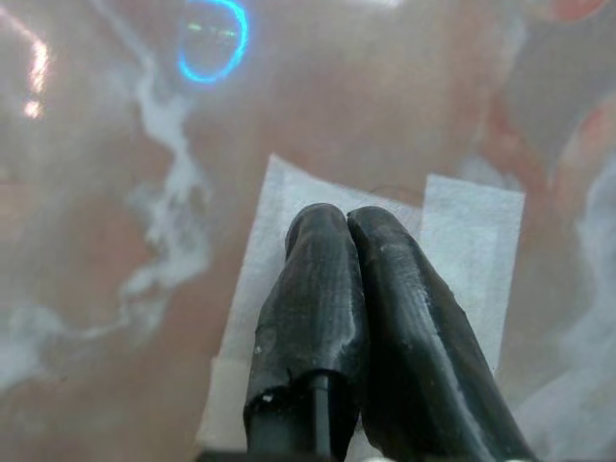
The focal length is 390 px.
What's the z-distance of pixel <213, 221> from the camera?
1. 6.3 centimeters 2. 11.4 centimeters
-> 2
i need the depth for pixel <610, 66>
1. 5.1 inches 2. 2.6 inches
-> 1
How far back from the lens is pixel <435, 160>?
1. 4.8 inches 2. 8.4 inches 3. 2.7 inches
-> 1
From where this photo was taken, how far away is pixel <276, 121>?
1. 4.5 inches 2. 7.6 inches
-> 1
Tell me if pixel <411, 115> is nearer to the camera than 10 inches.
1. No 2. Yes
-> 2
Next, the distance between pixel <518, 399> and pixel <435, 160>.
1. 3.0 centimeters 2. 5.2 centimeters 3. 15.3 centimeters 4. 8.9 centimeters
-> 4
